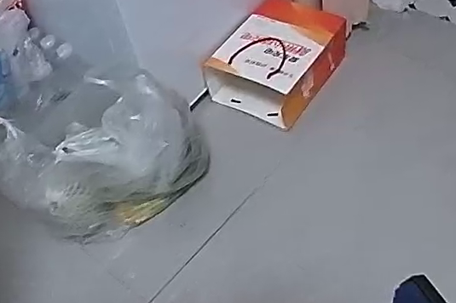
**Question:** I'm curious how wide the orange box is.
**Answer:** Approx. 0.215 meters.

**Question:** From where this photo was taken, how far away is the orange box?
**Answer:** Approx. 1.037 meters.

